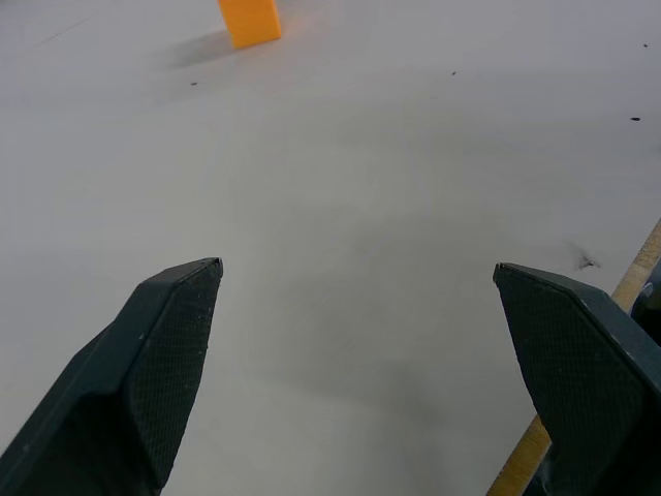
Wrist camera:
depth at the point at <594, 420> - 0.064 meters
the point at <370, 362> depth estimate - 0.123 meters
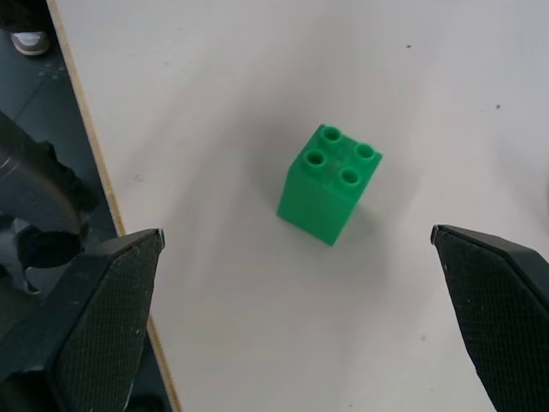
depth at the point at <200, 93> - 0.231 meters
the point at <518, 279> depth estimate - 0.070 meters
